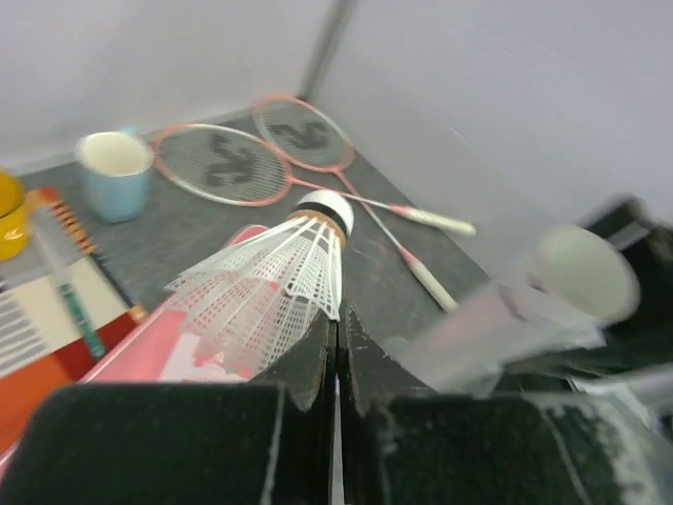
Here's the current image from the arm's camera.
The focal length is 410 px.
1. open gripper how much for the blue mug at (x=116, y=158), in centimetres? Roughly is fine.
It measures about 9 cm.
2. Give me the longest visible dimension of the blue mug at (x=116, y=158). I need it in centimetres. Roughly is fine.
I'd guess 12 cm.
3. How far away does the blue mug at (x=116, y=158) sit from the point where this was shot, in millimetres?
The camera is 545 mm from the blue mug at (x=116, y=158).
